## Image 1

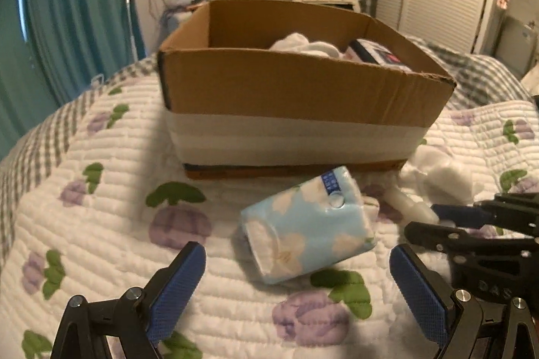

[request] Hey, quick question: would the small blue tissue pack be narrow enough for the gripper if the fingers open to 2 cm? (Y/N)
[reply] N
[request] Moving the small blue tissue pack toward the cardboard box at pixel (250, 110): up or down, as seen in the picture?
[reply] up
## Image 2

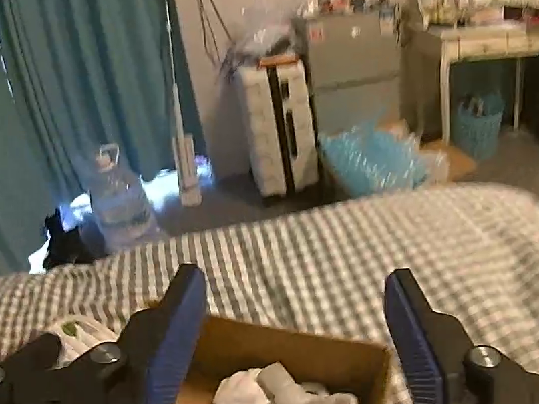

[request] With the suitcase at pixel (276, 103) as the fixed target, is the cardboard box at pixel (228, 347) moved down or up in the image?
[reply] up
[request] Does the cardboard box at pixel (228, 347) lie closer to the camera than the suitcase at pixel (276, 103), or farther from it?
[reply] closer
